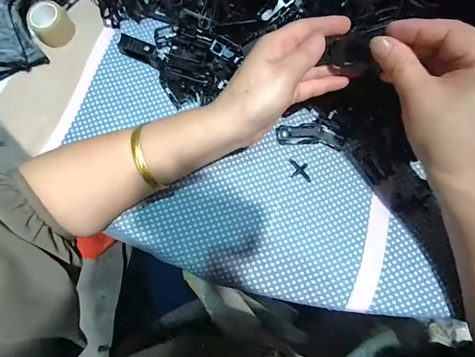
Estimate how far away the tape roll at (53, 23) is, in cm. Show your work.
Edge pixels: (32, 4), (68, 42)
Actual size ≈ 5.4 cm
Size in the image = √((68 - 32)² + (42 - 4)²) = 52 px
Focal length ≈ 310 px
Depth = focal length × actual size / size in the image = 310 × 5.4 / 52 = 32.2 cm
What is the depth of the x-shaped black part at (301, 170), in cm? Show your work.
Edge pixels: (289, 159), (310, 182)
Actual size ≈ 3.1 cm
Size in the image = √((310 - 289)² + (182 - 159)²) = 31 px
Depth = focal length × actual size / size in the image = 310 × 3.1 / 31 = 31.0 cm
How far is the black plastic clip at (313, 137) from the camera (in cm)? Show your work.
Edge pixels: (275, 132), (344, 140)
Actual size ≈ 6.9 cm
Size in the image = √((344 - 275)² + (140 - 132)²) = 69 px
Depth = focal length × actual size / size in the image = 310 × 6.9 / 69 = 31.0 cm
